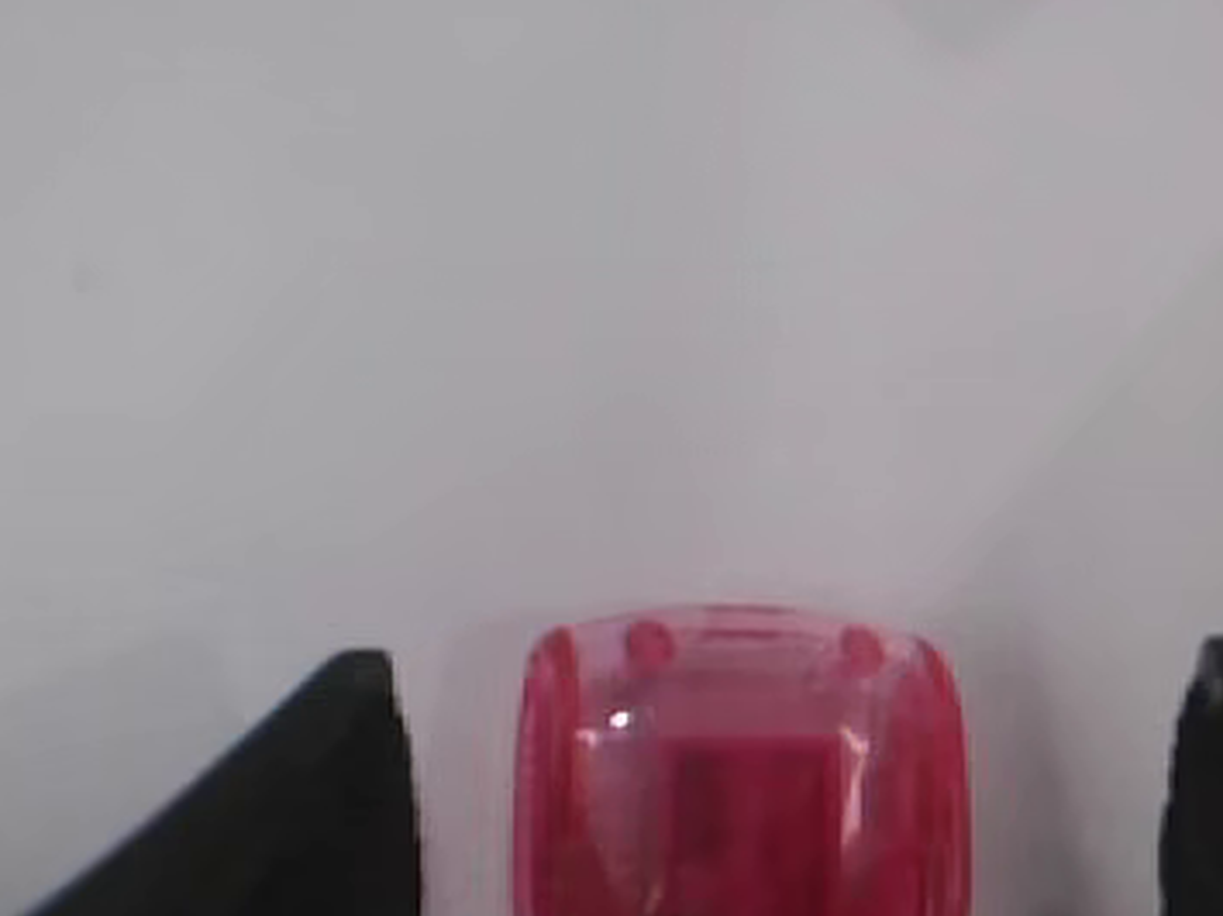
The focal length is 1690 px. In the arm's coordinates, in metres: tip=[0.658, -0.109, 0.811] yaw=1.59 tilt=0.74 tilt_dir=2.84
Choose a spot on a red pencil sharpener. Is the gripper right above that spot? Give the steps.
Red pencil sharpener: at (735, 862)
Going straight down, the gripper lands at: (715, 707)
Offset right in the image ≈ 0.001 m
Offset up in the image ≈ -0.012 m
Image right, in the arm's axes = (cos(yaw), sin(yaw)) = (cos(1.59), sin(1.59)) = (-0.019, 1.000)
Image up, in the arm's axes = (-sin(yaw), cos(yaw)) = (-1.000, -0.019)
Move = offset right × image right + offset up × image up = 0.001 × (-0.019, 1.000) + (-0.012) × (-1.000, -0.019) = (0.012, 0.001) m
Target = tip + move = (0.658, -0.109) + (0.012, 0.001) = (0.670, -0.108) m
Length of the move = √(0.012² + 0.001²) = 0.012 m
Lined up (within 0.02 m)? 0.012 < 0.02, so yes
